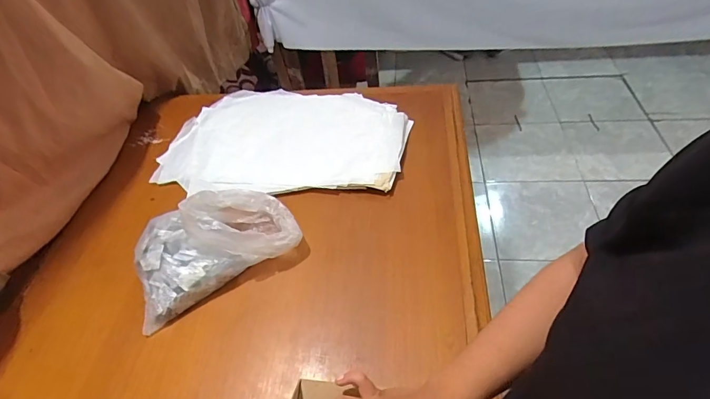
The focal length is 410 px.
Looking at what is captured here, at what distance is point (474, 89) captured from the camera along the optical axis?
7.584 feet

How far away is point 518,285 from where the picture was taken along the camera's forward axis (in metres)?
1.44

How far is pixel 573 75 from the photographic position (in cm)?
237.0

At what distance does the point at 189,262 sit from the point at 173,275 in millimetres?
29

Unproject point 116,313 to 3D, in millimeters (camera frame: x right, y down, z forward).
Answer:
(-386, 185, 670)

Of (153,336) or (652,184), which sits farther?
(153,336)

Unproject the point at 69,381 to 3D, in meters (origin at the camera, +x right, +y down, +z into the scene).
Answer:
(-0.410, 0.261, 0.594)

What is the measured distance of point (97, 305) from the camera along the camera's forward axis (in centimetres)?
68.6

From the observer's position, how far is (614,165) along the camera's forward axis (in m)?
1.81

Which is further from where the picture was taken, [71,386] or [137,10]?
[137,10]

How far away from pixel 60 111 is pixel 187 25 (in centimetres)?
50.1

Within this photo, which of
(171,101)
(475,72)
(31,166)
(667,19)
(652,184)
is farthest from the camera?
(475,72)

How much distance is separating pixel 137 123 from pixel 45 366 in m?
0.59

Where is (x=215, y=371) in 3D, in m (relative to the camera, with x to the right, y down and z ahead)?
(-0.198, 0.244, 0.586)

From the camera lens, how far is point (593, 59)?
2.45 meters

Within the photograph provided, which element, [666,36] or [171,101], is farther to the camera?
[666,36]

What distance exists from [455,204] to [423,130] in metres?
0.23

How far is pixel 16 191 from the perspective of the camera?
0.71 meters

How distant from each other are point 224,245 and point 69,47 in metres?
0.44

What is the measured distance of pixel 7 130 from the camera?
2.196ft

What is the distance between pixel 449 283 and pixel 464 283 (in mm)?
24

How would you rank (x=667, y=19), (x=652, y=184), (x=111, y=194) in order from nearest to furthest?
(x=652, y=184) < (x=111, y=194) < (x=667, y=19)

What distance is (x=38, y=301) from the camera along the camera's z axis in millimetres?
693
